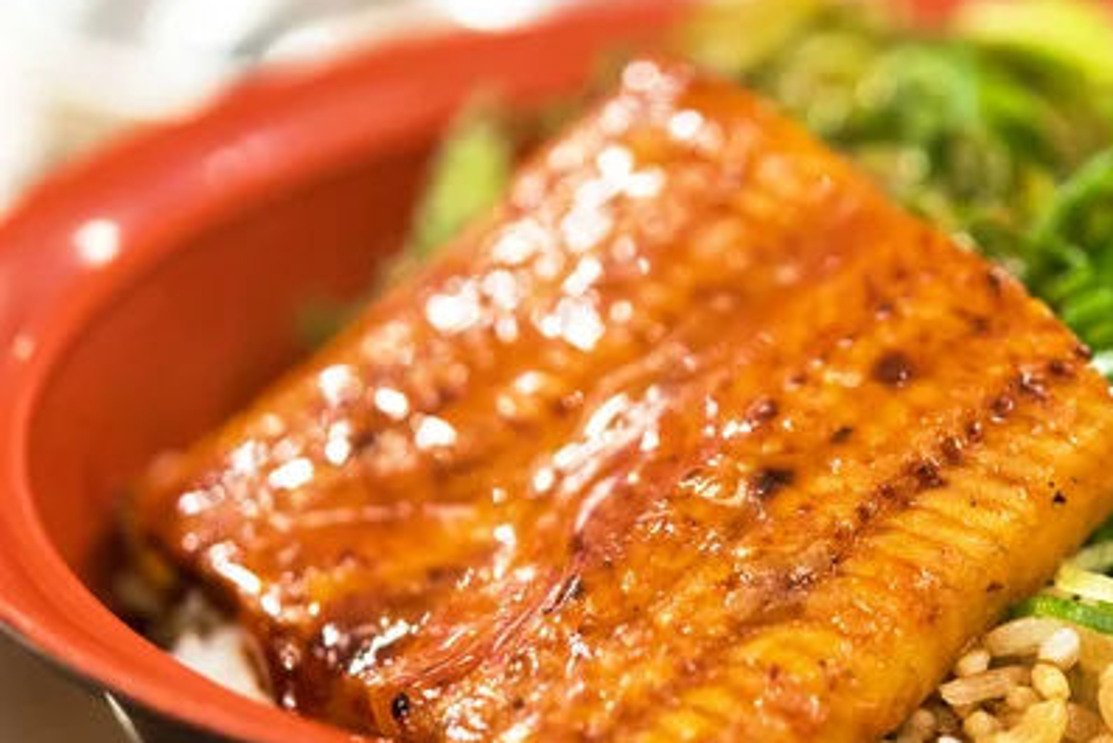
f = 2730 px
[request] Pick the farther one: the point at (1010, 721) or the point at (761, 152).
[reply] The point at (761, 152)
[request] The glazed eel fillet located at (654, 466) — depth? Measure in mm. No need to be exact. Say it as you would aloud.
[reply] Two hundred forty-seven millimetres
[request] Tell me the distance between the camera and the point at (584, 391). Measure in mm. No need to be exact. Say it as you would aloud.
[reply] Two hundred fifty-nine millimetres
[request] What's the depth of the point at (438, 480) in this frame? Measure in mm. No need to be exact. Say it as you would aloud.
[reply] Two hundred fifty-five millimetres
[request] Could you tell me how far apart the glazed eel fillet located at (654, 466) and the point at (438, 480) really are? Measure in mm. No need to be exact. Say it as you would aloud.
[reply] Twenty-two millimetres
